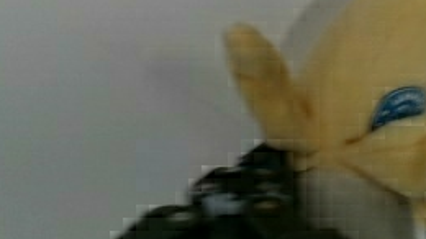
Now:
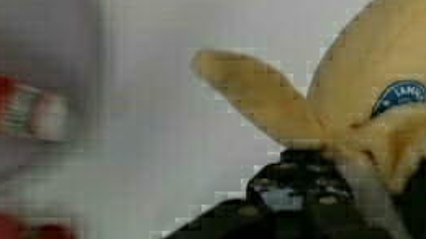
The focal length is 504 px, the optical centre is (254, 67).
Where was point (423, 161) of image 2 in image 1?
on the gripper
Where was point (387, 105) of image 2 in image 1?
moved
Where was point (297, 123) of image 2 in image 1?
moved
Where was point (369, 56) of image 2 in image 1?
moved
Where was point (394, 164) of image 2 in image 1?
moved
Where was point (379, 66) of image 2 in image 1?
moved
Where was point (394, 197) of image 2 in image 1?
moved
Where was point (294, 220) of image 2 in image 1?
on the gripper
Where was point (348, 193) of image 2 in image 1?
on the gripper
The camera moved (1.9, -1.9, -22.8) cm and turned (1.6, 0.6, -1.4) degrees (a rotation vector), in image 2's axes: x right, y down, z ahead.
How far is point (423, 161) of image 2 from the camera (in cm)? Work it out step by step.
In image 1: it moves with the camera, so can't triangulate
Depth ≈ 14.7 cm
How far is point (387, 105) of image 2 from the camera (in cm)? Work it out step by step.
In image 1: it moved, so can't triangulate
Depth ≈ 16.5 cm
